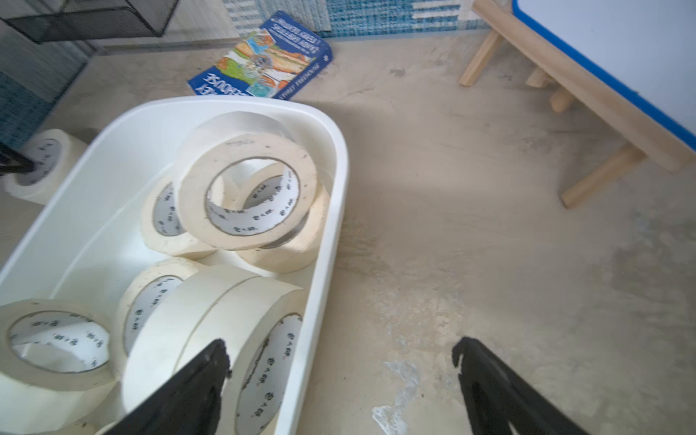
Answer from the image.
To close the sideways distance to the art tape roll at column 56, row 379, should the arm shift right or left as seen by the wrist camera? -> Left
What sign is the art tape roll at column 56, row 379's horizontal offset from centre if rightward counts as positive, negative or positive? -> Negative
